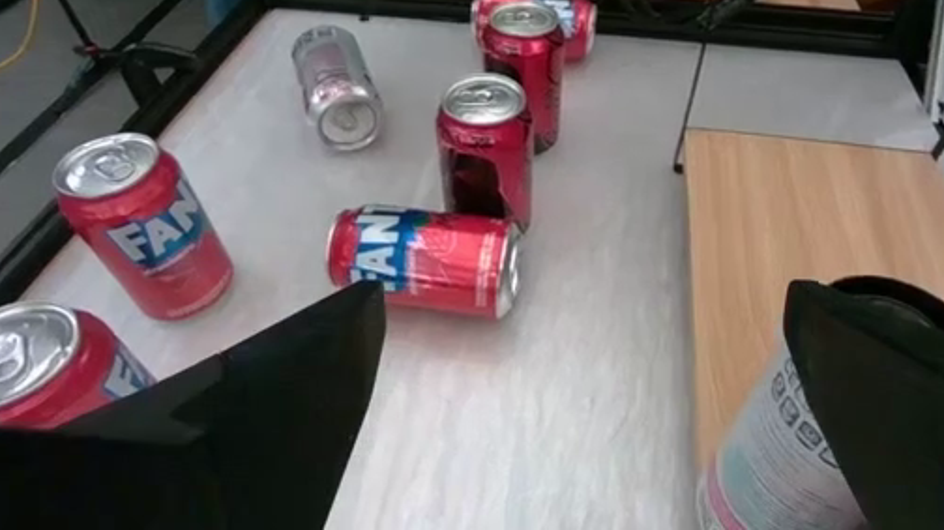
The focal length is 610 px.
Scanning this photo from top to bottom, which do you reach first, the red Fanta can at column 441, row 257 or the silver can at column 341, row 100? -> the silver can
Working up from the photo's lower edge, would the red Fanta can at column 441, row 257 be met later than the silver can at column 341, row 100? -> no
